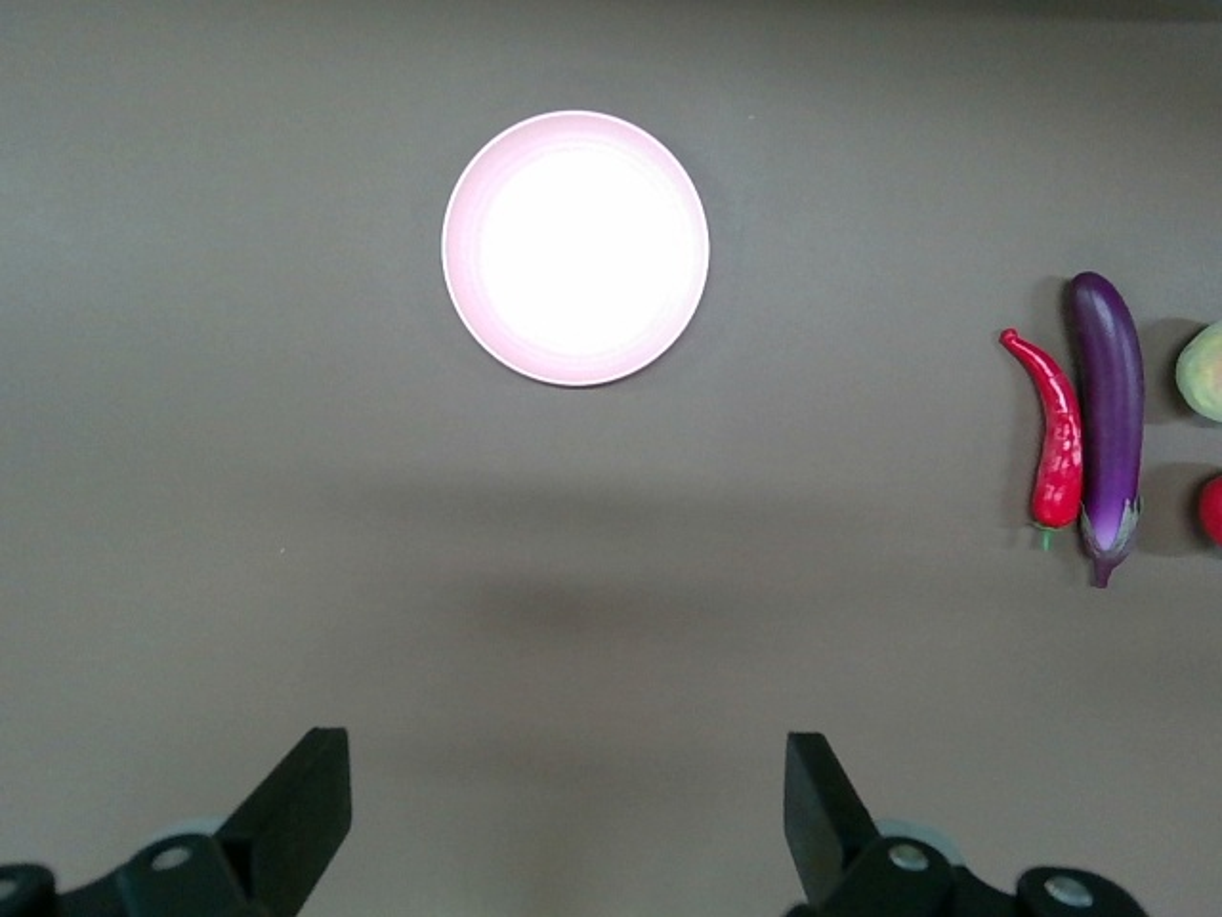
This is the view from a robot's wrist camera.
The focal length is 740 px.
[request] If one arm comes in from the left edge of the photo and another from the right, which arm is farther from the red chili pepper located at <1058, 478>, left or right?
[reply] left
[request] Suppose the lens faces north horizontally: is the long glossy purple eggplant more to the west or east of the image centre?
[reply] east
